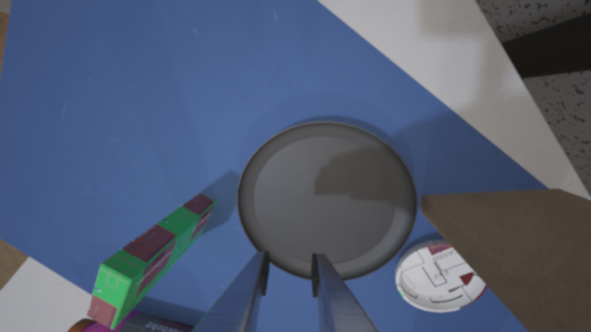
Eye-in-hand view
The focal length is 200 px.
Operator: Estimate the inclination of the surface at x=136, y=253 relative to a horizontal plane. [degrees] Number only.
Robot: 90
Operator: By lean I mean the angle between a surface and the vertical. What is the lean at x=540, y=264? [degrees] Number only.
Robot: 0
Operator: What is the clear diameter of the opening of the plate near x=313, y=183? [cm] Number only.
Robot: 14.7
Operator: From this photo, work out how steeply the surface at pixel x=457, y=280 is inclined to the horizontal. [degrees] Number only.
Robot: 0
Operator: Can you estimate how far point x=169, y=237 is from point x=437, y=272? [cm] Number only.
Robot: 22.2
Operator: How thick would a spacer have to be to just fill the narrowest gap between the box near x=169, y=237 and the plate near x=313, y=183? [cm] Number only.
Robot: 2.5
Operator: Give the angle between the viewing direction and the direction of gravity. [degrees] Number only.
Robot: 19
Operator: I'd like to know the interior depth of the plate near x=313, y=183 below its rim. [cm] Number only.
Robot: 0.9
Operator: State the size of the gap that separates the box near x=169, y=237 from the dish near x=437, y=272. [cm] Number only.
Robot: 17.3
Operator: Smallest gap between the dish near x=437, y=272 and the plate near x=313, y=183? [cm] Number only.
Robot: 0.7
